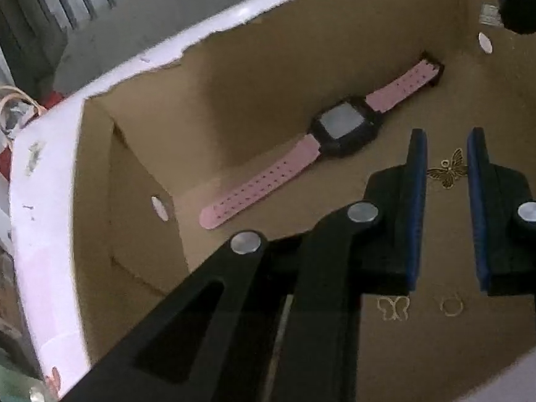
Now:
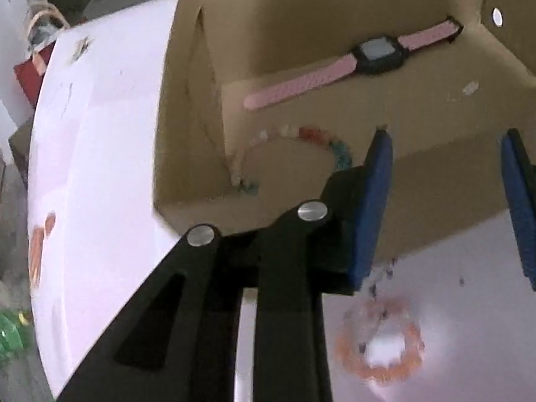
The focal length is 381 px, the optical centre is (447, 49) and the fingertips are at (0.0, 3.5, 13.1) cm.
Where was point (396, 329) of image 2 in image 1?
out of view
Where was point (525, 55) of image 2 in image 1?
[527, 88]
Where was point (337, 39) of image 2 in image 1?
[294, 112]
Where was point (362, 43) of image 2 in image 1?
[323, 115]
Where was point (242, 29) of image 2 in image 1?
[173, 130]
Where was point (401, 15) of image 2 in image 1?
[365, 64]
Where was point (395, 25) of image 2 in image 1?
[361, 78]
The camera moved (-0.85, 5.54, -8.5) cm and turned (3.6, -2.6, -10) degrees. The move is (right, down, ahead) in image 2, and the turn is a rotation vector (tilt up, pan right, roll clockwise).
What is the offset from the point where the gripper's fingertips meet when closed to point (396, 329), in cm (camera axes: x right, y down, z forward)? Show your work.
In image 1: out of view, so can't triangulate
Estimated depth ≈ 17.1 cm
Right of the camera ≈ -2.9 cm
Down from the camera ≈ 15.9 cm
From the fingertips = (right, down, depth) - fingertips = (-2.9, 15.9, 17.1) - (0.0, 3.5, 13.1) = (-2.9, 12.4, 4.0) cm
Would closing now pinch that exact spot? no
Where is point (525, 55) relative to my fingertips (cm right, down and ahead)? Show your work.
In image 1: (527, 88)
Lens distortion: small
Without the rotation = (527, 88) rotated by (-3.6, 2.6, 10) degrees = (536, 128)
Disparity in y = 128 - 55 = 73 px
Pixels from centre = 128 - 49 = 79 px
Depth = (focal length * move down - pixels from centre * move ahead) / disparity = (381 * 5.54 - 79 * (-8.5)) / 73 = (2110.74 - (-671.5)) / 73 = 2782.24 / 73 = 38.1 cm
Right of the camera = (x - centre x) * depth / focal length = (525 - 447) * 38.1 / 381 = 7.8 cm
Down from the camera = (y - centre y) * depth / focal length = (55 - 49) * 38.1 / 381 = 0.6 cm
From the fingertips = (right, down, depth) - fingertips = (7.8, 0.6, 38.1) - (0.0, 3.5, 13.1) = (7.8, -2.9, 25.0) cm
Would closing now pinch that exact spot? no
